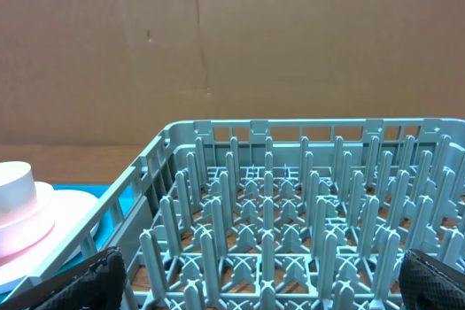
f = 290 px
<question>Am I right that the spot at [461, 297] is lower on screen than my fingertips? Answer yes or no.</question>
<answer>Yes.</answer>
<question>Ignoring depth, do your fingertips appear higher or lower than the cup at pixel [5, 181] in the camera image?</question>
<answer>Lower.</answer>
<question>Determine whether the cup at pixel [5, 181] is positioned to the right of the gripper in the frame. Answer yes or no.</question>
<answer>No.</answer>
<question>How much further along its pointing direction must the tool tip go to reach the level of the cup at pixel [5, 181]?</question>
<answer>21.0 cm.</answer>
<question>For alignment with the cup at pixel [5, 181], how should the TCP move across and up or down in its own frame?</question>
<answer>29.3 cm to the left; 8.7 cm down.</answer>
